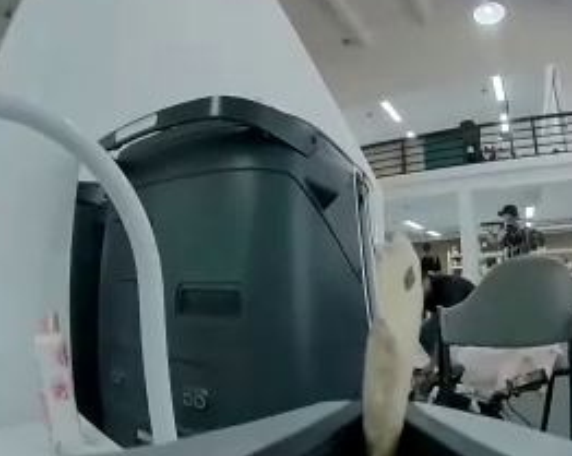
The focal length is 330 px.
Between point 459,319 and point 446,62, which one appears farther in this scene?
point 446,62

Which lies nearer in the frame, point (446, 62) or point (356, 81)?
point (446, 62)

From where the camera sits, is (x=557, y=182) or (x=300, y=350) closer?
(x=300, y=350)

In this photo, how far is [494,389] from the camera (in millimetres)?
771

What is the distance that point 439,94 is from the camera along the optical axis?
217.69 inches

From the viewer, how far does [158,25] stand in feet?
5.873

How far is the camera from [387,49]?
5.824 metres

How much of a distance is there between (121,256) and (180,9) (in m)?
1.912

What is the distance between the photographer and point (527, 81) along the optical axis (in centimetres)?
448.8

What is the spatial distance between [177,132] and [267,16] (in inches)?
103.13

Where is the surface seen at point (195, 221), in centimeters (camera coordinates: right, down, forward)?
(-15.1, -1.1, 56.8)

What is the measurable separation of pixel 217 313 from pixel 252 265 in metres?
0.092

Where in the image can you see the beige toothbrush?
[378,411]

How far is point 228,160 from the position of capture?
56.7 centimetres

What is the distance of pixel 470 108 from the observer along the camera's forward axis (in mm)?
5252

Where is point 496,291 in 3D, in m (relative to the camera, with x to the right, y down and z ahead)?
(0.587, 0.181, 0.791)

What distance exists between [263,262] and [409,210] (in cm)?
585.8

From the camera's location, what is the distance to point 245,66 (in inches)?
91.87
